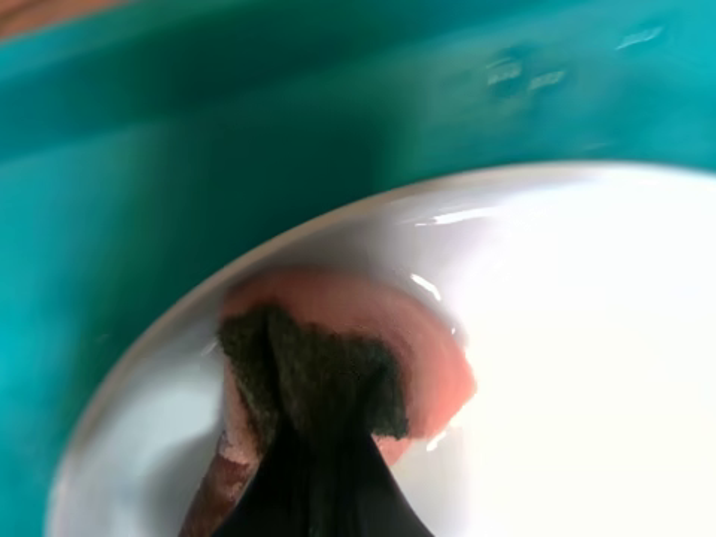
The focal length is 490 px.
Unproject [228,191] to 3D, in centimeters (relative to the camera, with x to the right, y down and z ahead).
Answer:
(-2.4, -1.4, 8.9)

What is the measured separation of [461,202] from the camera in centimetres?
9.1

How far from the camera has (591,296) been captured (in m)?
0.10

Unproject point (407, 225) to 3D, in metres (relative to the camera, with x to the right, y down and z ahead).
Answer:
(0.009, -0.008, 0.093)

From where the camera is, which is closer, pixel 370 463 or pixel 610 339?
pixel 370 463

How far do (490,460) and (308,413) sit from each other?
56 mm

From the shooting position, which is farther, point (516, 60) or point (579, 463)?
point (579, 463)

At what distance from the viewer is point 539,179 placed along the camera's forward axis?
90 mm

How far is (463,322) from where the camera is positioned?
104mm

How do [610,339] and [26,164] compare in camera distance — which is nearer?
[26,164]

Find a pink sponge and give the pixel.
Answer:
[428,370]

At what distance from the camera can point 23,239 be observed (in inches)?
3.55

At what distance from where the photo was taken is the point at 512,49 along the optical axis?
0.09 m

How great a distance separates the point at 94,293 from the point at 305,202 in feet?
0.15

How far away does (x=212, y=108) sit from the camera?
8.3cm

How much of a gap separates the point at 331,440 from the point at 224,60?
6.7 centimetres

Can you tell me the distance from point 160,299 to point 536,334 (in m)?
0.08

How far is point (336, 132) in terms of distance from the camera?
8.7cm
